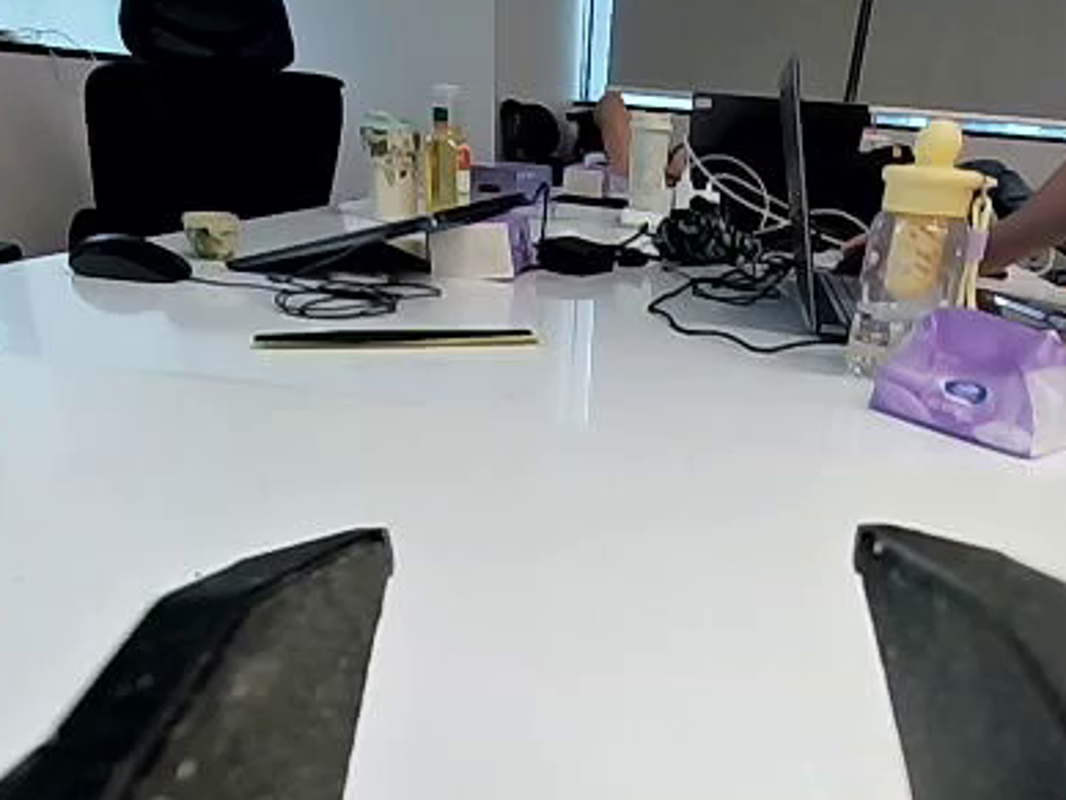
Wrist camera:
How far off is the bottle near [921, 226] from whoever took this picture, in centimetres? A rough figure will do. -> 58 cm or so.
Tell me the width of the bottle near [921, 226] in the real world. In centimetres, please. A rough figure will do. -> Around 6 cm across.
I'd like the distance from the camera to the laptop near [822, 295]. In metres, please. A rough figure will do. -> Close to 0.75 m.
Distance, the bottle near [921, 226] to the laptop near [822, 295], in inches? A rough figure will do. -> Roughly 7 in in a straight line.
